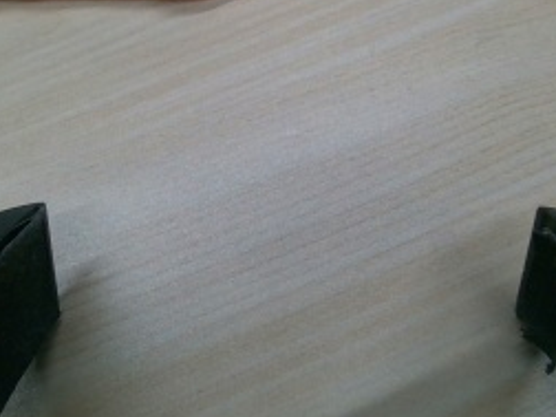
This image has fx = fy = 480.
**What is the true 3D distance from the surface at (84, 95) to the surface at (56, 221) in cm?**
Estimated: 3.5 cm.

**Does the camera see the surface at (173, 18) at a greater distance than the surface at (484, 254)? True or false?**
true

**Under 30 cm from the camera, the surface at (400, 107)? True or false?**
true

**Give me the range from the camera to the surface at (457, 221). Answer in cm.**
The depth is 11.0 cm.

**How far away does the surface at (56, 221) sit from the point where this was shot in cm?**
It's about 10.4 cm away.

